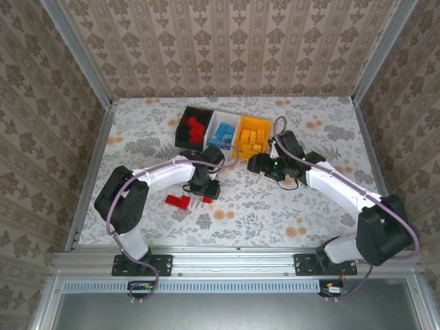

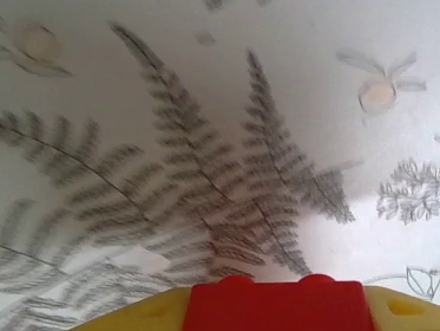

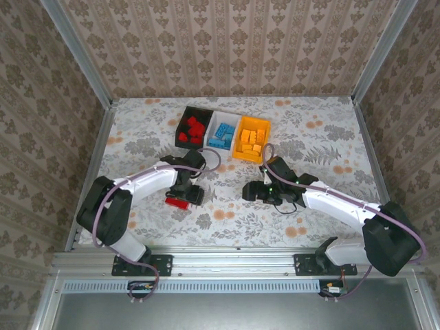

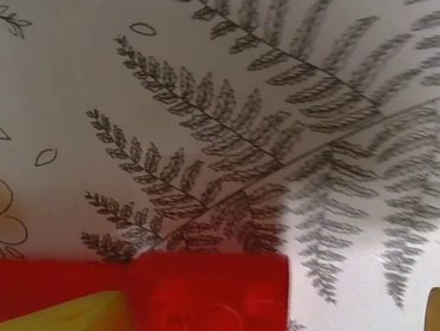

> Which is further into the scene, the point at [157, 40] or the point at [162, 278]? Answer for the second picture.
the point at [162, 278]
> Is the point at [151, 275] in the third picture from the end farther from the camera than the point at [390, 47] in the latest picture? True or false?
true
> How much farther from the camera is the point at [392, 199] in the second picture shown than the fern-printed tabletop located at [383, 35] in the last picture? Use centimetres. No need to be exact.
2 cm
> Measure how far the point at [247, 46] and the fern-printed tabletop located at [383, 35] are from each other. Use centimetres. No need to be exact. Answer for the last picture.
3 cm
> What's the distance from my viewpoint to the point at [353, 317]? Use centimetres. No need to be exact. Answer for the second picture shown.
7 cm
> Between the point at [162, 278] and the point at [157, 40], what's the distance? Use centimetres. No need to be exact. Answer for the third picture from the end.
6 cm
